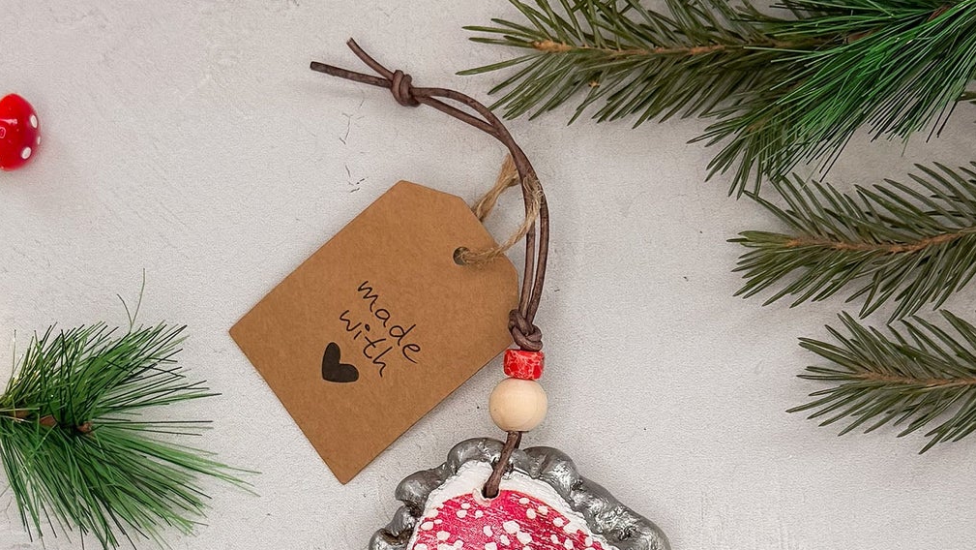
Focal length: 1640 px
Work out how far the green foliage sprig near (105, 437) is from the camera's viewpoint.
Around 11.8 inches.
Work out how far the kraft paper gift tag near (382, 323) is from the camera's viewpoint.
Around 12.0 inches.
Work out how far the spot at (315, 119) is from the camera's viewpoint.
Around 12.2 inches.
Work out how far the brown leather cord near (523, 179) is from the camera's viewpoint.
Around 11.6 inches.
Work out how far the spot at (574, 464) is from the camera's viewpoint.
Around 11.8 inches.
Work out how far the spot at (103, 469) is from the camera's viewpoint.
Around 11.8 inches.
